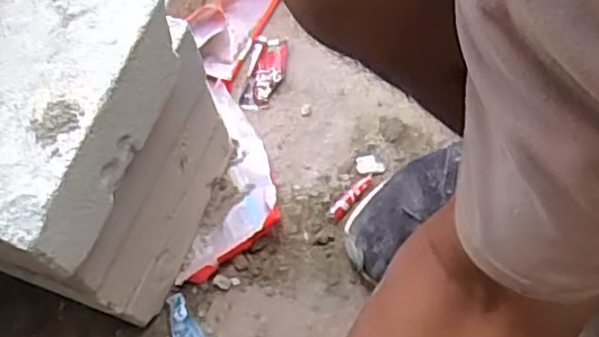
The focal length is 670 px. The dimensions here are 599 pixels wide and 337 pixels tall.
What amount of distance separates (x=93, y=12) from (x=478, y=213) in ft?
0.844

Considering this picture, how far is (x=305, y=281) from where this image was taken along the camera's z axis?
0.628 m

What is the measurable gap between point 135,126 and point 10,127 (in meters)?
0.077

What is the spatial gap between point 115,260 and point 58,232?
0.142m

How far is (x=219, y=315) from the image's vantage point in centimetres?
62.1

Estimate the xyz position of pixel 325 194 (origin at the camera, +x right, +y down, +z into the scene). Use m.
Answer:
(0.025, 0.025, 0.660)

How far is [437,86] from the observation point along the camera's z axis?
1.013ft

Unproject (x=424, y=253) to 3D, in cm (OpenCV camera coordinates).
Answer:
(6.6, 4.4, 35.6)

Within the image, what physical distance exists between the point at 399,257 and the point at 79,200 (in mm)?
184

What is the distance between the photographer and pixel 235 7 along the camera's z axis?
0.751m

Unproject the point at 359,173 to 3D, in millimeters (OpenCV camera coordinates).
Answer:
(59, 4, 669)

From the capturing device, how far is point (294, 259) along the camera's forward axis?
0.634m

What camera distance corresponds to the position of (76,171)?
36.8cm

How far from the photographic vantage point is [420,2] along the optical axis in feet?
0.856

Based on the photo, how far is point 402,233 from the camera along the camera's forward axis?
1.978 feet

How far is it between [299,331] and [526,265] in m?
0.366

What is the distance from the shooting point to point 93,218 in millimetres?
406
